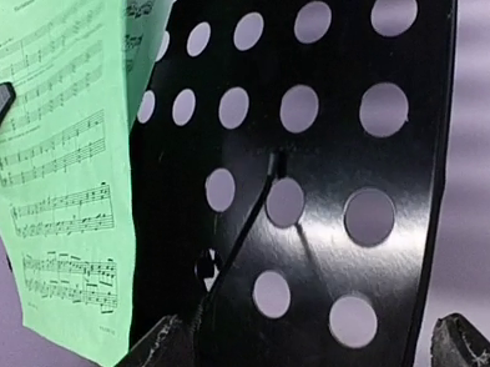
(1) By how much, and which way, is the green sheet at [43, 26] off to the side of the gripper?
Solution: Left: 19.3cm.
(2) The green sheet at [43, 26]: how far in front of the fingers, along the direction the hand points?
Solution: 20.2cm.
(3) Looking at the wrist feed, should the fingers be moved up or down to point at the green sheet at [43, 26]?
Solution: Up.
